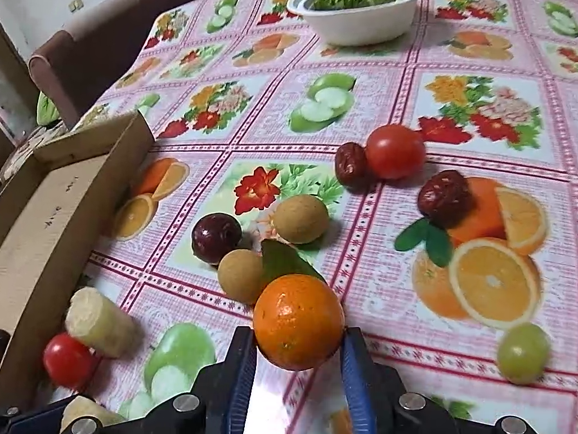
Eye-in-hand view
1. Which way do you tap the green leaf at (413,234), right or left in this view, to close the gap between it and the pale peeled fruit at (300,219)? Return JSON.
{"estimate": "left"}
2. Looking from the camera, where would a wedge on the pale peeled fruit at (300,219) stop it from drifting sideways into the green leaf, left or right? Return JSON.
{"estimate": "right"}
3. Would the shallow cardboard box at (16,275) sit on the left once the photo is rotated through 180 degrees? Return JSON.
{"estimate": "no"}
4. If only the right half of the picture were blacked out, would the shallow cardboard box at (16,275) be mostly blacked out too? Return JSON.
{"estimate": "no"}
